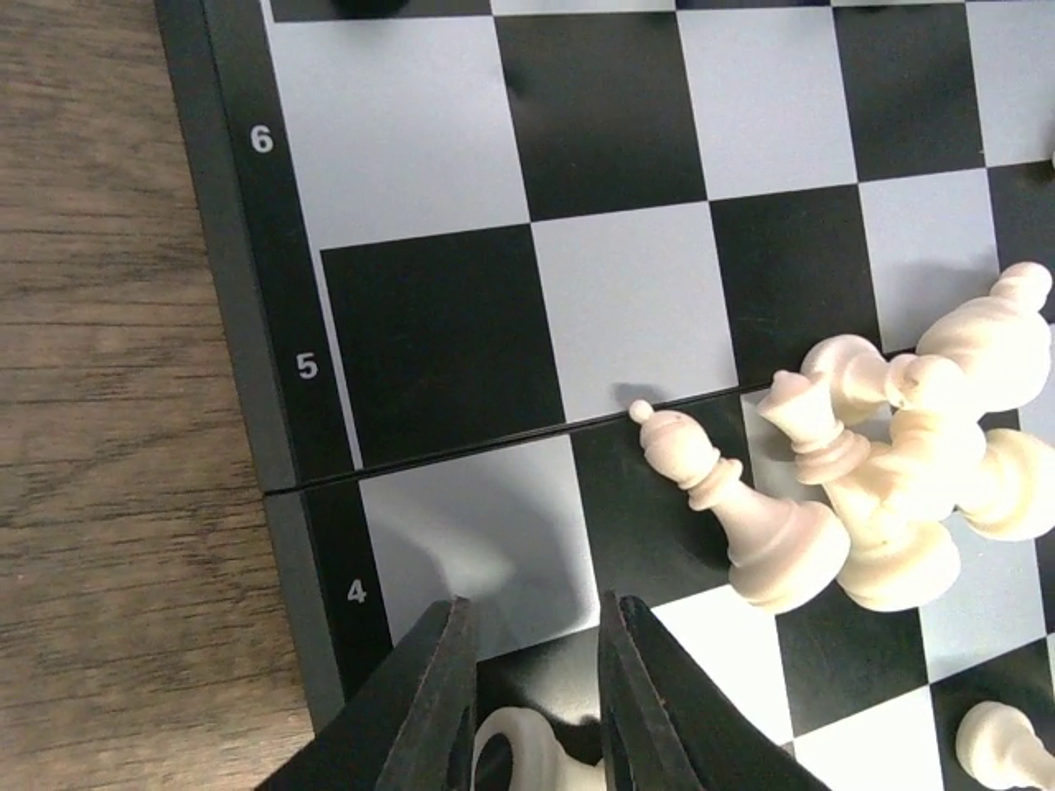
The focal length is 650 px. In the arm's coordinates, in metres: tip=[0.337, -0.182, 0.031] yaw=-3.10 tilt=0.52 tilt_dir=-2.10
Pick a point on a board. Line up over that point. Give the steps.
Board: at (500, 221)
Where the gripper would land: (526, 622)
Offset right in the image ≈ -0.003 m
Offset up in the image ≈ 0.062 m
Image right, in the arm's axes = (cos(yaw), sin(yaw)) = (cos(-3.10), sin(-3.10)) = (-0.999, -0.042)
Image up, in the arm's axes = (-sin(yaw), cos(yaw)) = (0.042, -0.999)
Move = offset right × image right + offset up × image up = -0.003 × (-0.999, -0.042) + 0.062 × (0.042, -0.999) = (0.006, -0.062) m
Target = tip + move = (0.337, -0.182) + (0.006, -0.062) = (0.343, -0.244) m
Distance to move = √(0.006² + (-0.062)²) = 0.062 m
Lined up before moving (within 0.02 m)? 0.062 ≥ 0.02, so no
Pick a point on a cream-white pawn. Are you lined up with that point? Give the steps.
Cream-white pawn: at (788, 544)
Where the gripper would land: (526, 622)
Offset right in the image ≈ 0.039 m
Offset up in the image ≈ 0.012 m
Image right, in the arm's axes = (cos(yaw), sin(yaw)) = (cos(-3.10), sin(-3.10)) = (-0.999, -0.042)
Image up, in the arm's axes = (-sin(yaw), cos(yaw)) = (0.042, -0.999)
Move = offset right × image right + offset up × image up = 0.039 × (-0.999, -0.042) + 0.012 × (0.042, -0.999) = (-0.038, -0.014) m
Target = tip + move = (0.337, -0.182) + (-0.038, -0.014) = (0.299, -0.196) m
Distance to move = √((-0.038)² + (-0.014)²) = 0.040 m
Lined up (within 0.02 m)? 0.040 ≥ 0.02, so no
